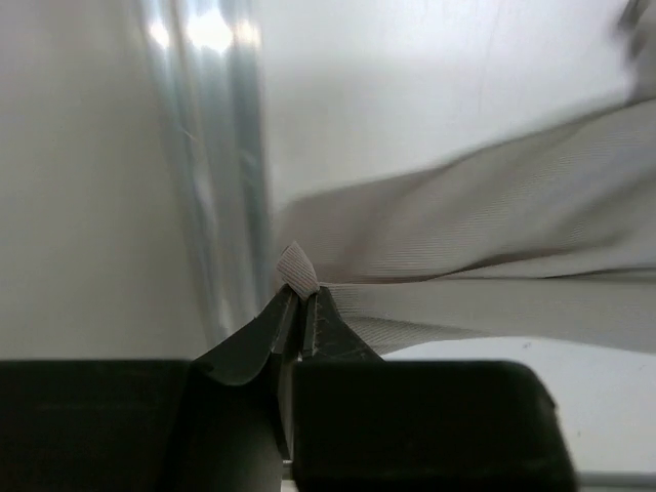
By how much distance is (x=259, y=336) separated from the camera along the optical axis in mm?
95

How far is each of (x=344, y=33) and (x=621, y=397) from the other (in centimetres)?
29.2

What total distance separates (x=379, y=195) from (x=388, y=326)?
7.3cm

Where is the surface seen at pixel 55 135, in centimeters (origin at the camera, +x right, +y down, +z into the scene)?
(-11.7, -5.0, 17.6)

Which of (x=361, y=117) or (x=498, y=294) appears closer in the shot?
(x=361, y=117)

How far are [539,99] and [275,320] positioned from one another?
0.494ft

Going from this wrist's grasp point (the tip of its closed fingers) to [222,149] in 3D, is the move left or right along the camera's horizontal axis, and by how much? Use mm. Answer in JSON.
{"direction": "left", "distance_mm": 41}

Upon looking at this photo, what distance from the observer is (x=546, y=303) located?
0.707 ft

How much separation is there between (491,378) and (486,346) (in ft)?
0.798

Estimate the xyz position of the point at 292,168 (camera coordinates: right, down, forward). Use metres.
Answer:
(-0.013, -0.039, 0.193)

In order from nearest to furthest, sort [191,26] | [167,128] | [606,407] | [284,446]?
[284,446], [191,26], [167,128], [606,407]

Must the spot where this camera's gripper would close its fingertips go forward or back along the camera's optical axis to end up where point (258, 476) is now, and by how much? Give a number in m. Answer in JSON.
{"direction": "back", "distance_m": 0.083}

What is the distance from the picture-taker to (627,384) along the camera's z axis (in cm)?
26.5

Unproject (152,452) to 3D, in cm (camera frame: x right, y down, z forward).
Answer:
(-1.3, 1.5, 3.0)

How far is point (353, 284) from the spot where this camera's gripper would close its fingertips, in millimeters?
73

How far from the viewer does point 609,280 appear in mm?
213

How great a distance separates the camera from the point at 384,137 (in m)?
0.184

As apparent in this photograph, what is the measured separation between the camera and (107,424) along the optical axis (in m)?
0.031

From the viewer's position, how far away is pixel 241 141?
18.8 centimetres

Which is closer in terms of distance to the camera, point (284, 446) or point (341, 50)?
point (284, 446)

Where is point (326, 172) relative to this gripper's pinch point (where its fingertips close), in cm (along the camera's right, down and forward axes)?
(0.8, -5.4, 4.4)

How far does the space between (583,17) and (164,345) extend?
0.268 metres

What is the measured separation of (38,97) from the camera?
167mm

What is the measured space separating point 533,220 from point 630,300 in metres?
0.074

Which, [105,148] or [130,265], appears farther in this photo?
[130,265]

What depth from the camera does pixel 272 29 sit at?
161 mm

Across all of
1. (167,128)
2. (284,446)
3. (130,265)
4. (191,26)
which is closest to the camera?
(284,446)
